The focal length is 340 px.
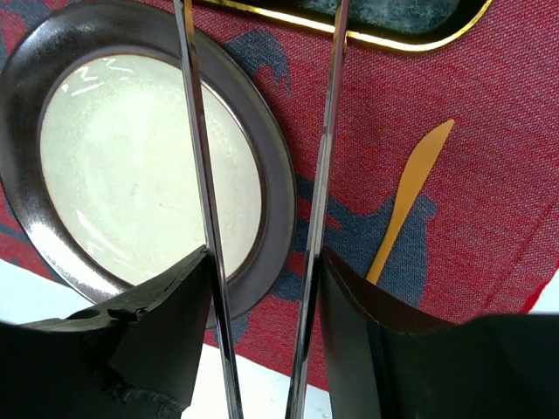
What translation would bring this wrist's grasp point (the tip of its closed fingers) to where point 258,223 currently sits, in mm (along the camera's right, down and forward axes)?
(-7, -11, 76)

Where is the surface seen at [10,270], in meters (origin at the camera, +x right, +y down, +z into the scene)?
(-0.268, 0.055, 0.336)

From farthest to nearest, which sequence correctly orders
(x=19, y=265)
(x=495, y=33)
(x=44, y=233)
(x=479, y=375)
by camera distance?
(x=19, y=265), (x=44, y=233), (x=495, y=33), (x=479, y=375)

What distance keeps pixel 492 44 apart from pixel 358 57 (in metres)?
0.065

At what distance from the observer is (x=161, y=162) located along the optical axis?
23.3 cm

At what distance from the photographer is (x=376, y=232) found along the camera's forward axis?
0.221 meters

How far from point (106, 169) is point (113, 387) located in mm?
217

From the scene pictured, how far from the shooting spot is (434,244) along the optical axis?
0.214m

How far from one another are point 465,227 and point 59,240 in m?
0.293

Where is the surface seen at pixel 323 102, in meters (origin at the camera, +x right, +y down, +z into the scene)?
(0.026, -0.065, 0.199)

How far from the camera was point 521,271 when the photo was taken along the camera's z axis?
20.7 cm

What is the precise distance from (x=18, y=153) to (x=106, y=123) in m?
0.073

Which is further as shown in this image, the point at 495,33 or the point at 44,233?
the point at 44,233

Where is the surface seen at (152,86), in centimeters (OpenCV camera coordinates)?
(-7.9, -8.0, 21.2)

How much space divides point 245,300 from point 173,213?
0.266 ft

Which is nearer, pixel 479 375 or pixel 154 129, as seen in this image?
pixel 479 375

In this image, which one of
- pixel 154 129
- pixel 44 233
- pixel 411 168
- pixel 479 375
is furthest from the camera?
pixel 44 233

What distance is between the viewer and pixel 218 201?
23.2 cm

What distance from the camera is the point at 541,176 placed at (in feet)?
0.608

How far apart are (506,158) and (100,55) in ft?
0.809

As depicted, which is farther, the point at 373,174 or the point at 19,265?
the point at 19,265

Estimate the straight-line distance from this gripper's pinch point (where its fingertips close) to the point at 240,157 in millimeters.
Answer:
84

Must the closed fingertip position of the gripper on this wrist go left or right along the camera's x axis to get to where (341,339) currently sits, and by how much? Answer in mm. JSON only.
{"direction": "right", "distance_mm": 23}

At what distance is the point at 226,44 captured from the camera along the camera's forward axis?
200mm

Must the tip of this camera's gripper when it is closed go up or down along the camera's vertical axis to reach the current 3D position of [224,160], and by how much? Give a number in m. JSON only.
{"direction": "up", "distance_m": 0.051}

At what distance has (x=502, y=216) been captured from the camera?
198 millimetres

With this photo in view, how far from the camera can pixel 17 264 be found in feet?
1.051
